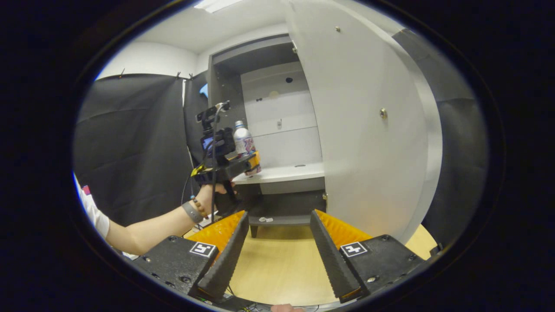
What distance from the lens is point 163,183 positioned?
0.721 meters

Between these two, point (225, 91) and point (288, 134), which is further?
point (288, 134)

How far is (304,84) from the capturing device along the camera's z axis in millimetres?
639

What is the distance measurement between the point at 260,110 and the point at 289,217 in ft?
1.920

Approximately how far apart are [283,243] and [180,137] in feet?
3.367

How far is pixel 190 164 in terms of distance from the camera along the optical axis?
0.935 metres

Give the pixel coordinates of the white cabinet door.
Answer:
(364, 130)

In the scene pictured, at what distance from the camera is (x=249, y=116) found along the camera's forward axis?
694mm

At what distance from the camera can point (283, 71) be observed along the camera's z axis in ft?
2.099

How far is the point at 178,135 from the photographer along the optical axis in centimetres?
83.0

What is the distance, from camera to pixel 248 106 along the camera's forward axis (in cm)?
68.8

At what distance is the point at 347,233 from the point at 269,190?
646mm

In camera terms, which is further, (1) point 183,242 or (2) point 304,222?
(2) point 304,222

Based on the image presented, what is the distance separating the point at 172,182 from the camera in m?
0.762

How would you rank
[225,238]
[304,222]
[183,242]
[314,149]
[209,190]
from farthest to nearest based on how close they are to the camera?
[314,149] > [304,222] > [209,190] > [225,238] > [183,242]

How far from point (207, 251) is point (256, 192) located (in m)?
0.597

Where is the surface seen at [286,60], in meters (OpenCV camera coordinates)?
(0.040, -0.623, 0.587)

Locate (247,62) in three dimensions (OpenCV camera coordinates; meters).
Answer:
(-0.160, -0.555, 0.528)

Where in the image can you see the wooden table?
(277, 264)
